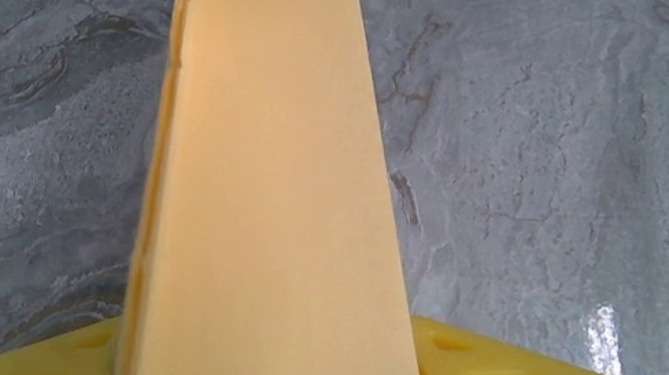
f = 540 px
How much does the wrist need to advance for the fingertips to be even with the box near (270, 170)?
0.6 cm
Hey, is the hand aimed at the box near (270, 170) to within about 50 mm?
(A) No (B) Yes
B
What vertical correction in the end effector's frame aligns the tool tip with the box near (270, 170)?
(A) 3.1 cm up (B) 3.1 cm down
A
